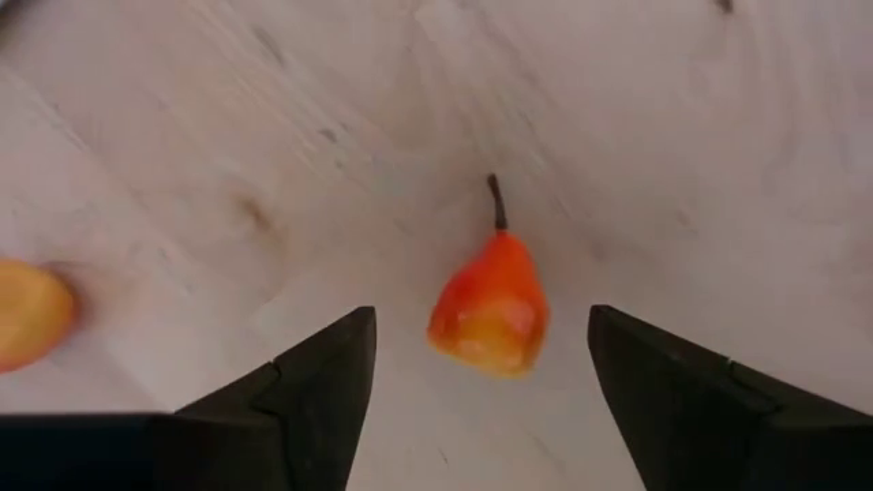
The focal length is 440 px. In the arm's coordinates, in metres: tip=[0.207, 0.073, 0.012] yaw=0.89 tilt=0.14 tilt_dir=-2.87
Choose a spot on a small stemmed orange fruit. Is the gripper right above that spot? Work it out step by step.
Small stemmed orange fruit: pixel (489, 318)
Spot straight below the gripper: (481, 314)
Offset right in the image ≈ 0.002 m
Offset up in the image ≈ -0.001 m
Image right, in the arm's axes = (cos(yaw), sin(yaw)) = (cos(0.89), sin(0.89)) = (0.629, 0.777)
Image up, in the arm's axes = (-sin(yaw), cos(yaw)) = (-0.777, 0.629)
Move = offset right × image right + offset up × image up = 0.002 × (0.629, 0.777) + (-0.001) × (-0.777, 0.629) = (0.002, 0.001) m
New position = tip + move = (0.207, 0.073) + (0.002, 0.001) = (0.209, 0.074) m
Distance to move = √(0.002² + 0.001²) = 0.002 m
Lined up (within 0.02 m)? 0.002 < 0.02, so yes
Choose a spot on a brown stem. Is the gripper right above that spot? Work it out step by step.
Brown stem: pixel (501, 225)
Spot straight below the gripper: (481, 314)
Offset right in the image ≈ 0.005 m
Offset up in the image ≈ 0.018 m
Image right, in the arm's axes = (cos(yaw), sin(yaw)) = (cos(0.89), sin(0.89)) = (0.629, 0.777)
Image up, in the arm's axes = (-sin(yaw), cos(yaw)) = (-0.777, 0.629)
Move = offset right × image right + offset up × image up = 0.005 × (0.629, 0.777) + 0.018 × (-0.777, 0.629) = (-0.011, 0.015) m
New position = tip + move = (0.207, 0.073) + (-0.011, 0.015) = (0.196, 0.088) m
Distance to move = √((-0.011)² + 0.015²) = 0.019 m
Lined up (within 0.02 m)? 0.019 < 0.02, so yes
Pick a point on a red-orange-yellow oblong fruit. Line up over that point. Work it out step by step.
Red-orange-yellow oblong fruit: pixel (37, 304)
Spot straight below the gripper: (481, 314)
Offset right in the image ≈ -0.125 m
Offset up in the image ≈ -0.003 m
Image right, in the arm's axes = (cos(yaw), sin(yaw)) = (cos(0.89), sin(0.89)) = (0.629, 0.777)
Image up, in the arm's axes = (-sin(yaw), cos(yaw)) = (-0.777, 0.629)
Move = offset right × image right + offset up × image up = -0.125 × (0.629, 0.777) + (-0.003) × (-0.777, 0.629) = (-0.076, -0.099) m
New position = tip + move = (0.207, 0.073) + (-0.076, -0.099) = (0.131, -0.026) m
Distance to move = √((-0.076)² + (-0.099)²) = 0.125 m
Lined up to begin with (within 0.02 m)? 0.125 ≥ 0.02, so no
